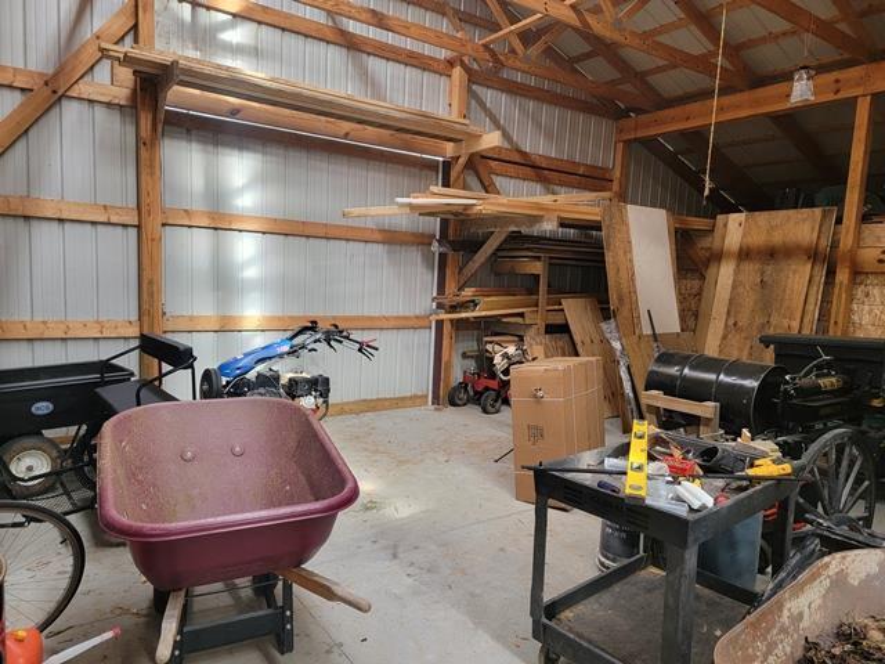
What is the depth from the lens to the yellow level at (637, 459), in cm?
166.3
